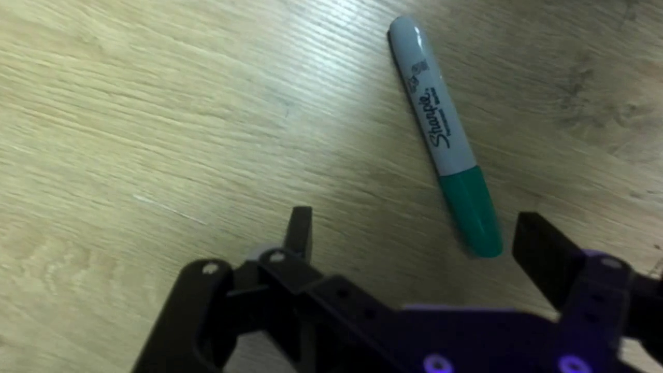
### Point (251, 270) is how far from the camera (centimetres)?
11.8 cm.

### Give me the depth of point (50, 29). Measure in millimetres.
203 mm.

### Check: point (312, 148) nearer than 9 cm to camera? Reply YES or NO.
NO.

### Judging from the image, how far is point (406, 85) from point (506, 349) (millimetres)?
156 mm.

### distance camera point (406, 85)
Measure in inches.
8.2 in.

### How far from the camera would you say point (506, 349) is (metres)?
0.083 m.

